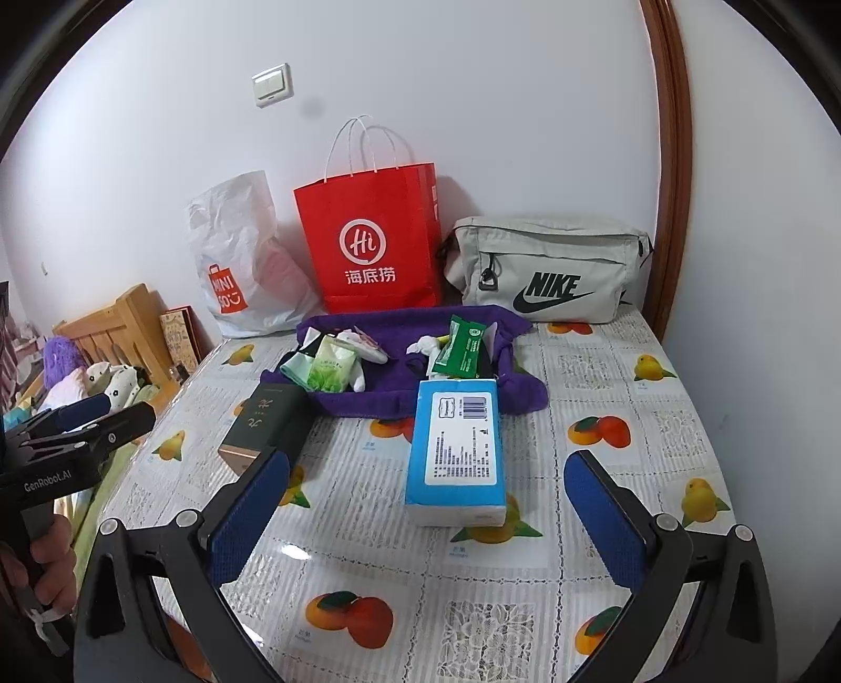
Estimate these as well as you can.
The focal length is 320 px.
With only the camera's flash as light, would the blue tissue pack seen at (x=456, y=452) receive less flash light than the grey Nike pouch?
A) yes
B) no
B

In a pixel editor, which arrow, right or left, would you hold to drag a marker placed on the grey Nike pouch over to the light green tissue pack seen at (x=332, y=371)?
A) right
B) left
B

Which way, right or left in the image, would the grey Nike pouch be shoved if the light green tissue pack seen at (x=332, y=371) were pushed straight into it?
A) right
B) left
A

